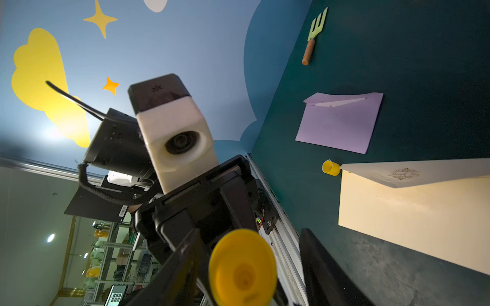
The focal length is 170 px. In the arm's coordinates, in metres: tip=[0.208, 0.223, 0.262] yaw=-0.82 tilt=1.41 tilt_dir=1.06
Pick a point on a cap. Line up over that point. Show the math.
Cap: pixel (330, 167)
Spot straight below the gripper: (467, 281)
Error right in the picture: about -0.086 m
Error up in the picture: about 0.187 m
Picture right, in the arm's axes = (cos(yaw), sin(yaw)) = (cos(-0.82), sin(-0.82)) = (0.682, -0.731)
Picture up, in the arm's axes = (-sin(yaw), cos(yaw)) = (0.731, 0.682)
Move = error right * picture right + error up * picture up = -0.086 * (0.682, -0.731) + 0.187 * (0.731, 0.682) = (0.078, 0.190) m
New position = tip + move = (0.208, 0.223) + (0.078, 0.190) = (0.286, 0.413) m
Distance to move = sqrt(0.078^2 + 0.190^2) = 0.205 m
Lined up to begin with (within 0.02 m)? 0.205 >= 0.02, so no
